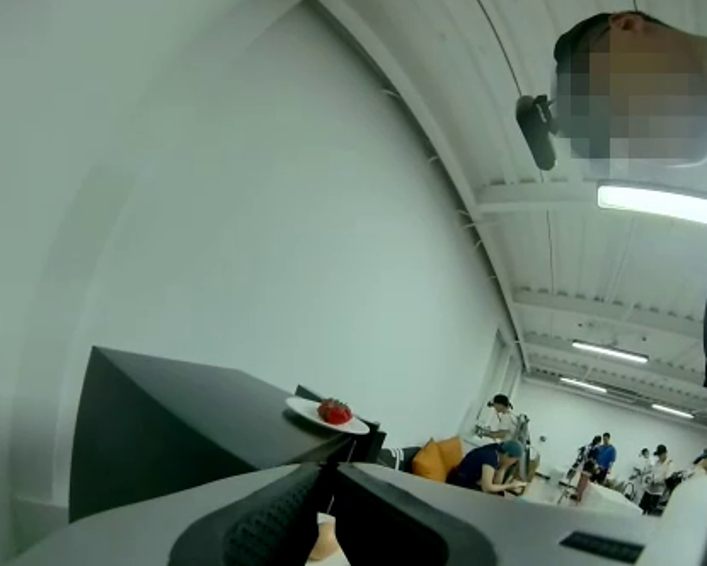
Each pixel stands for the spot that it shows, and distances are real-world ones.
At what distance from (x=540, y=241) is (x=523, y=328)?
7.741 feet

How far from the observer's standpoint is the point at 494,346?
368.7 cm

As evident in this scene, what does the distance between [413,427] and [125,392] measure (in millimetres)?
2088

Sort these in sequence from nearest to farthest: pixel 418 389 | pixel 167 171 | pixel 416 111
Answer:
pixel 167 171 < pixel 416 111 < pixel 418 389

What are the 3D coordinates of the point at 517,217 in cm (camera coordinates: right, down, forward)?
(151.6, -65.6, 226.3)

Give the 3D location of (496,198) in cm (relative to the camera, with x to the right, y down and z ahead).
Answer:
(115.9, -71.7, 201.1)

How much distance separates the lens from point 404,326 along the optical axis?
5.441 ft

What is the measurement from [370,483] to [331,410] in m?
0.34

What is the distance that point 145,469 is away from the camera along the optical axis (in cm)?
18.2

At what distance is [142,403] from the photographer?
0.21 m

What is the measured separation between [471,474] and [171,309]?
8.447ft

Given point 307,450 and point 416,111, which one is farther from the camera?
point 416,111

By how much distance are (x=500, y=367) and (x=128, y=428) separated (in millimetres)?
4800

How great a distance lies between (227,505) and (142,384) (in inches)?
10.98

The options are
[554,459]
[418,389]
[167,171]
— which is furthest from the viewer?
[554,459]

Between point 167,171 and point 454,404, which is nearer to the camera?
point 167,171

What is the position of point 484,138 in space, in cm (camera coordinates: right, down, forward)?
(95.9, -108.4, 176.8)

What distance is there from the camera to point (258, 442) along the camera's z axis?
0.21 m

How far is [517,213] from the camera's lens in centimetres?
223.2

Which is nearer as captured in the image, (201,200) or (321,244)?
(201,200)

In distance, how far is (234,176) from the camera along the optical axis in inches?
34.00

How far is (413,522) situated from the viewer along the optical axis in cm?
5.4

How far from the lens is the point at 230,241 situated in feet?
2.82
